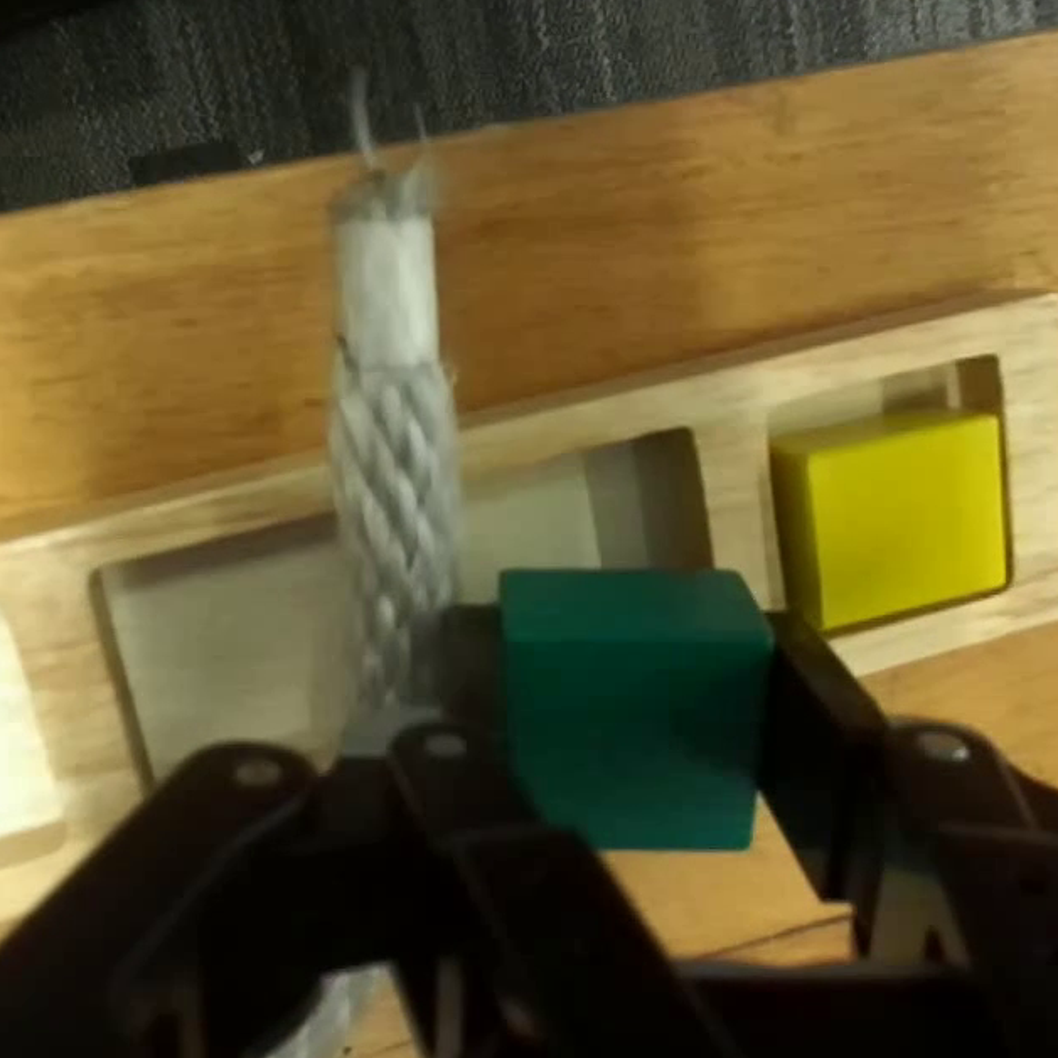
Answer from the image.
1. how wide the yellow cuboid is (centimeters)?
3.6 cm
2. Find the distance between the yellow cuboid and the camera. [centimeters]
18.9 cm
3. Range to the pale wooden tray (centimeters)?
17.3 cm
